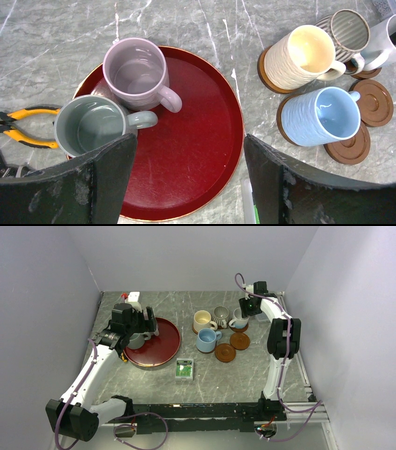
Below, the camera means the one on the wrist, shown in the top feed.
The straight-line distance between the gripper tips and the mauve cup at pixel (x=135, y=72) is 263mm.
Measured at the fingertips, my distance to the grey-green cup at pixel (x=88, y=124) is 260mm.
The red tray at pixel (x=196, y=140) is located 229mm from the end effector's fingertips.
